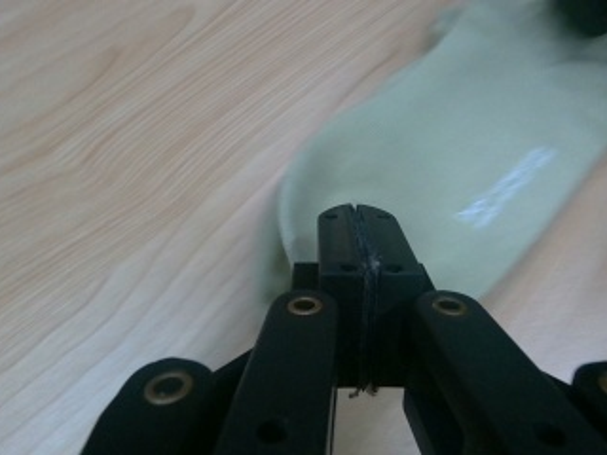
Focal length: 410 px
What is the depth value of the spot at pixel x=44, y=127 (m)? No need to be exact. Looks like 0.17 meters.
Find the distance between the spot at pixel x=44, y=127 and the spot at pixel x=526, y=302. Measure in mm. roughly 198 millimeters
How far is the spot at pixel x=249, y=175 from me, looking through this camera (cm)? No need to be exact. 16 centimeters.
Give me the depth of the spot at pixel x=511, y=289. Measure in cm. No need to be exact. Roughly 13 centimeters.
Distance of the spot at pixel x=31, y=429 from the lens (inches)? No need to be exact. I'd say 5 inches.
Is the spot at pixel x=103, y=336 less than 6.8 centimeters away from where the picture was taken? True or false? false
